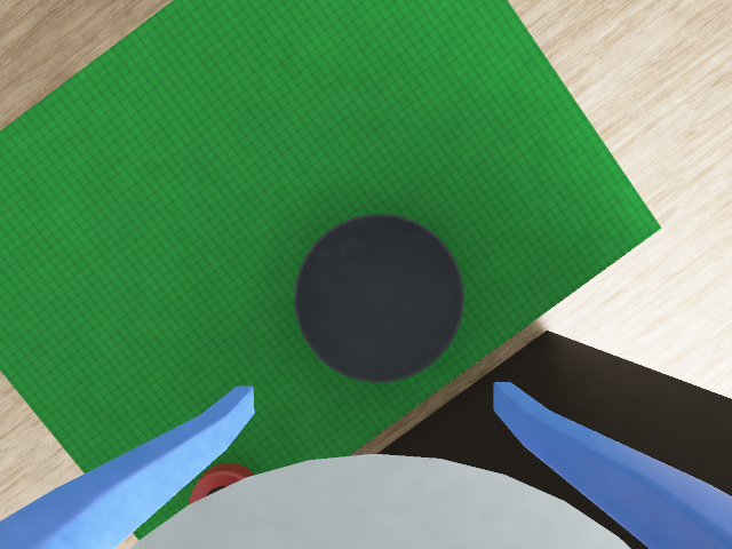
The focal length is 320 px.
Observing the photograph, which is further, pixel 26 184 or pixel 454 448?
pixel 454 448

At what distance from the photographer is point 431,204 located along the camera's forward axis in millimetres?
421

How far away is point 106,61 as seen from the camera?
40.6 centimetres

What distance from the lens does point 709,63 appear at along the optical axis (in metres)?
1.031

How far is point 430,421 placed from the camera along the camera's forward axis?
1.032 meters

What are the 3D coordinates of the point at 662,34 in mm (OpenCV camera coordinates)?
(964, -778, 1024)

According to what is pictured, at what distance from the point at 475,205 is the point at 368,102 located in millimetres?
195

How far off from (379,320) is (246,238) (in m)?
0.208

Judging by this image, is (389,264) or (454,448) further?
(454,448)

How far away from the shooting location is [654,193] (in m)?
1.046

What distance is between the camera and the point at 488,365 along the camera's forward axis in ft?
3.485

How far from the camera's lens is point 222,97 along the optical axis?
0.410 meters

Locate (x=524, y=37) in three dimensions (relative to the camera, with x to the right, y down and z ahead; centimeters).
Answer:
(20.8, -31.1, 41.3)

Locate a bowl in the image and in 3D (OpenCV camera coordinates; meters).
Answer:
[379,297], at (0.018, 0.031, 0.421)

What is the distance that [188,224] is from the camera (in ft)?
1.367

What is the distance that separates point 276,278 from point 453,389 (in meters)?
0.855

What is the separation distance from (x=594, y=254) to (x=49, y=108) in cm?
74.2

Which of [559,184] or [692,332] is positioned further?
[692,332]
